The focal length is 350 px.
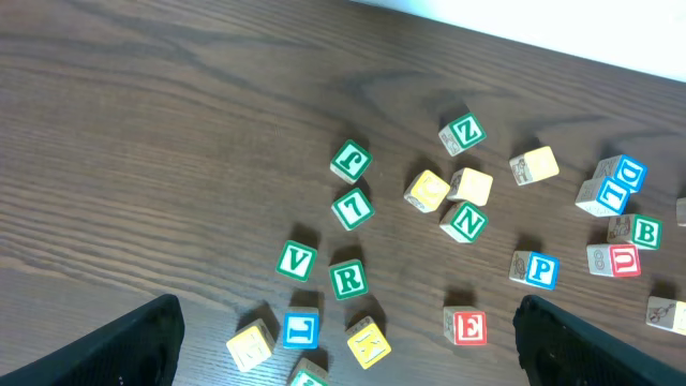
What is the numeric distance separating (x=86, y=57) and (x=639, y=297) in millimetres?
639

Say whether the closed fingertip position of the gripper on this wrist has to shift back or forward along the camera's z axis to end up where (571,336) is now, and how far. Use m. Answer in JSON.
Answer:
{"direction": "back", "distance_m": 0.025}

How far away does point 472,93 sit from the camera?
387 millimetres

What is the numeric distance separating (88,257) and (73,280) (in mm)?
24

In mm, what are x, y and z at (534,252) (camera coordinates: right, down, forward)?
(183, 57, 335)

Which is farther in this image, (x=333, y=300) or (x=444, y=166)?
(x=444, y=166)

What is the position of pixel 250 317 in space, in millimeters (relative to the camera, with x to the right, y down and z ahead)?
(-92, 121, 337)

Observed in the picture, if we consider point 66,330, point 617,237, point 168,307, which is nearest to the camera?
point 168,307

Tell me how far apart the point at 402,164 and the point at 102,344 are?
32.6 cm

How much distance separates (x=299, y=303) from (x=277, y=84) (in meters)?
0.229

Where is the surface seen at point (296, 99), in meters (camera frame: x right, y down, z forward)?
(-0.052, -0.100, 0.371)

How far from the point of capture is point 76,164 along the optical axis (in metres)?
0.345

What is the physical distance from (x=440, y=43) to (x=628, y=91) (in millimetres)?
230

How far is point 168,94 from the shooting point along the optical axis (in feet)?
1.186

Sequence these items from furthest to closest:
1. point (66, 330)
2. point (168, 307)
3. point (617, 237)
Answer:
point (617, 237)
point (66, 330)
point (168, 307)

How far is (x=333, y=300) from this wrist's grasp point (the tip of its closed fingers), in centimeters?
26.0

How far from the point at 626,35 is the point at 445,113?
203mm

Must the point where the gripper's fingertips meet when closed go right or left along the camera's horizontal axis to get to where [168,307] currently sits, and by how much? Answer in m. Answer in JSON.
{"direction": "left", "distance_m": 0.045}

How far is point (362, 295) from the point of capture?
34.7 centimetres

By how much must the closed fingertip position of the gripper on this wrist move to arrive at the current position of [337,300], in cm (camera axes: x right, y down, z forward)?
(-0.7, 7.3, 25.0)

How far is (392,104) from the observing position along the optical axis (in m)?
0.378

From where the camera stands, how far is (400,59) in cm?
38.6

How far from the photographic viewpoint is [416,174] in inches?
14.54

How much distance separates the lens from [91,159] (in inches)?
13.65

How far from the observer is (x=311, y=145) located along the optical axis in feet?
1.198

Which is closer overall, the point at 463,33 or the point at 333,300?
the point at 333,300

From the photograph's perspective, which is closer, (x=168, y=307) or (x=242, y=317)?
(x=168, y=307)
